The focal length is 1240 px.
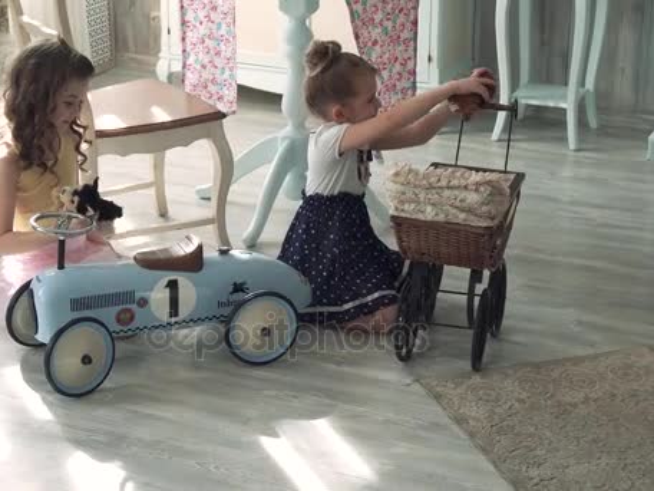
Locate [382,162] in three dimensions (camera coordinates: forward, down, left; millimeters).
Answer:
(4348, -290, -194)

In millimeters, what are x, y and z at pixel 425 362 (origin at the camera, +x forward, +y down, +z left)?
(2813, 265, -223)

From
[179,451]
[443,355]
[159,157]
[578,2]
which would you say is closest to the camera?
[179,451]

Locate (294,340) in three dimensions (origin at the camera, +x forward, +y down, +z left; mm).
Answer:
(2860, 221, 75)

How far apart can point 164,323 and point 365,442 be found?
21.6 inches

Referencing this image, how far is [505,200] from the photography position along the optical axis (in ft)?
8.44

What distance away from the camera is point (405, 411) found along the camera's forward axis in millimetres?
2585

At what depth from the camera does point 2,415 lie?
99.8 inches

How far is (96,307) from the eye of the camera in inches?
103

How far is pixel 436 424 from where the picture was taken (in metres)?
2.54

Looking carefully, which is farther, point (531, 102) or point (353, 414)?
point (531, 102)

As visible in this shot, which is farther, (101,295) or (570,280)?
(570,280)

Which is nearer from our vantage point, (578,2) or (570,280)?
(570,280)

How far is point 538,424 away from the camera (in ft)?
8.31

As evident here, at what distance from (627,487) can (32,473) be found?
1.11 meters

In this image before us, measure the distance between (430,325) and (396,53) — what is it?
1.45 metres

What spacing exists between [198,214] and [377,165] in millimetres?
804

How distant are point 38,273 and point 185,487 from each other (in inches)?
30.8

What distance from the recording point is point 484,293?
2.69m

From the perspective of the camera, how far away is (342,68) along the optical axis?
2821mm

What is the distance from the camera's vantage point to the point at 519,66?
16.5 feet

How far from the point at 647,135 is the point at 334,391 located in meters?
2.54

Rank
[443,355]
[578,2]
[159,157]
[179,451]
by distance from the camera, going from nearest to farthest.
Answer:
[179,451] → [443,355] → [159,157] → [578,2]
